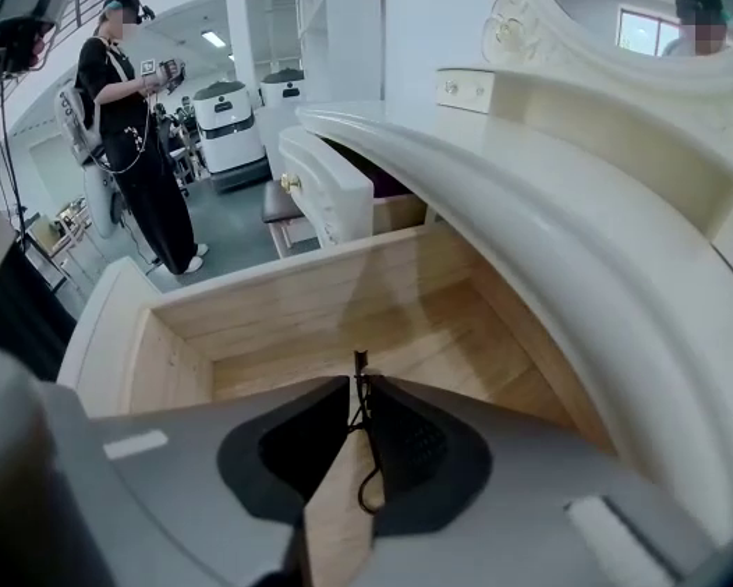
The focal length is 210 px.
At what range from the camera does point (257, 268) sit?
0.375ft

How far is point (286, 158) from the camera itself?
289 mm

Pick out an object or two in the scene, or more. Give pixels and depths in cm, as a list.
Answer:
- pale-wood drawer [294,332]: 15.7 cm

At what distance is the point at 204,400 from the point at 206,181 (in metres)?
3.129

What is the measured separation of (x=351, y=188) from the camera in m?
0.131

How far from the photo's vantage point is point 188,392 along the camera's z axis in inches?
4.45

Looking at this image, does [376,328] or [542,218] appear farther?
[376,328]

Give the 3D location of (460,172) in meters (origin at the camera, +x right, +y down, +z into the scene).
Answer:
(0.036, -0.045, 0.068)

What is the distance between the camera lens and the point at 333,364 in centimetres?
15.6

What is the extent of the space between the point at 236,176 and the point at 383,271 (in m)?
2.395

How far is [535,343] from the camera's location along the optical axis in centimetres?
14.9

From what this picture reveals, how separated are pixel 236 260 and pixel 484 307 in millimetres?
1385

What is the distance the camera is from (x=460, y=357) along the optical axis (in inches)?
6.27

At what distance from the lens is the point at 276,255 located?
47.39 inches

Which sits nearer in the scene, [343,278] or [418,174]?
[418,174]

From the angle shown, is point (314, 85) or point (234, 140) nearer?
point (314, 85)

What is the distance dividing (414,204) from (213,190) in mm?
2704

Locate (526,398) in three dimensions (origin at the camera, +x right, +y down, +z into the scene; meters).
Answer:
(0.124, 0.083, 0.133)
